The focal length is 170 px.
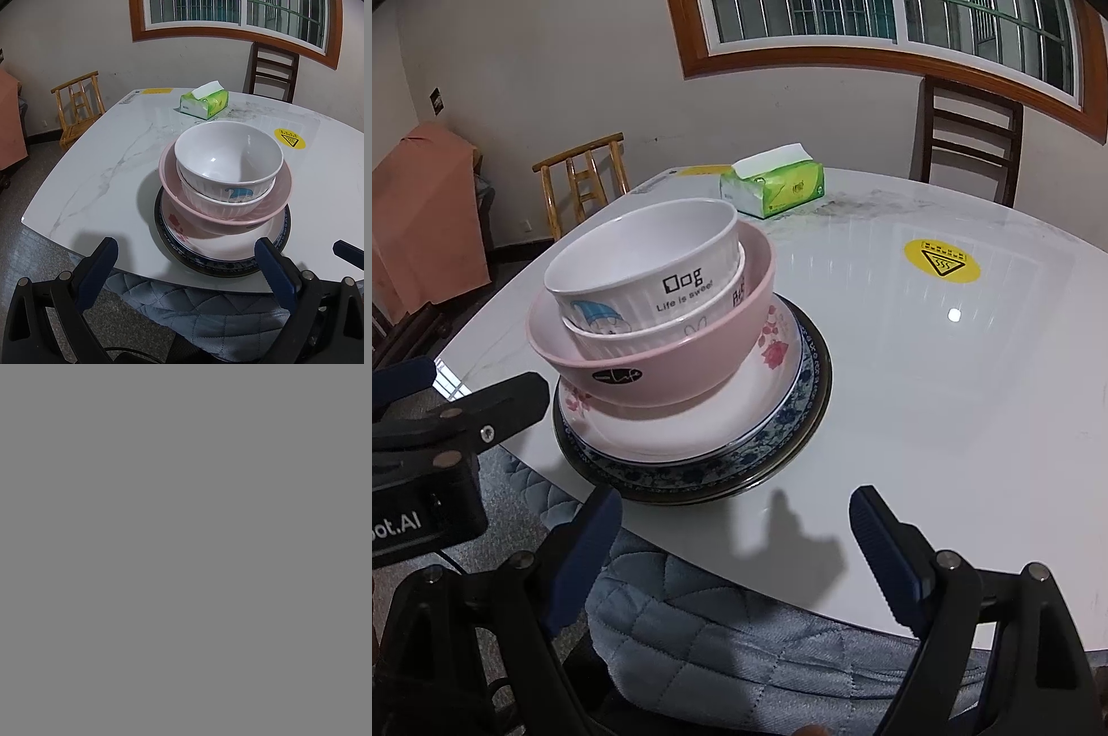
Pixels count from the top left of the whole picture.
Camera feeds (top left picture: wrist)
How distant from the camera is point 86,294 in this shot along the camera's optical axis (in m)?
0.06

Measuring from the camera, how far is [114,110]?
56.2 centimetres

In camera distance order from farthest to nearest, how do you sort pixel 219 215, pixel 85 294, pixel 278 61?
pixel 278 61 > pixel 219 215 > pixel 85 294

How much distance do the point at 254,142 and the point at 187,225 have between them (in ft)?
0.46

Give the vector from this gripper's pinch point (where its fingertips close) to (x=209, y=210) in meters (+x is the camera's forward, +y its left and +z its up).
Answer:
(0.035, -0.024, 0.013)

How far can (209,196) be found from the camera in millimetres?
154

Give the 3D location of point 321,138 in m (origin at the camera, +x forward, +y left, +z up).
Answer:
(0.414, -0.456, 0.150)

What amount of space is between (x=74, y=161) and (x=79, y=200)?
14.4 cm

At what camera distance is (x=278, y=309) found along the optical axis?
170 millimetres

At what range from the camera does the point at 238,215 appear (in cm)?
16.1

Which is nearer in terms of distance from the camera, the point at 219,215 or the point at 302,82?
the point at 219,215

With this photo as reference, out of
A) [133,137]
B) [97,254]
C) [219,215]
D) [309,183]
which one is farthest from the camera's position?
[133,137]

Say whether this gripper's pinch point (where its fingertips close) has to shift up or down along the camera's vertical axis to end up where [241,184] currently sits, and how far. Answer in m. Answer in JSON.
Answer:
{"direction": "up", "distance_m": 0.039}

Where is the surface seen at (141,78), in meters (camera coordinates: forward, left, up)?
(1.123, 0.306, 0.788)

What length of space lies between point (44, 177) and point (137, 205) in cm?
152.8

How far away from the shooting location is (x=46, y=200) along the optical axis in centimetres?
29.3

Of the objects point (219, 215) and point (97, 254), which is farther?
point (219, 215)

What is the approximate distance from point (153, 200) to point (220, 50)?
1152mm

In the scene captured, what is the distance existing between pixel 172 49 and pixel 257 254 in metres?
1.29

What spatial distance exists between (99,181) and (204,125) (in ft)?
0.76

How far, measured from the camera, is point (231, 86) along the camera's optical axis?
108.2cm

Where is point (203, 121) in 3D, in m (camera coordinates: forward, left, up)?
(0.451, -0.057, 0.165)

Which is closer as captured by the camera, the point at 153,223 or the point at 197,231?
the point at 197,231

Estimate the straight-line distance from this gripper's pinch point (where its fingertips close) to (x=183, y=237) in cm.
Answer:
7.7

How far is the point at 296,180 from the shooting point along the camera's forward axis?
29.7cm

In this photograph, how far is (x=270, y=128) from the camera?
42.9 cm

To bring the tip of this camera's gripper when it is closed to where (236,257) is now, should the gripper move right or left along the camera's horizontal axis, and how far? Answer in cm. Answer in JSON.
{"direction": "right", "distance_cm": 5.8}
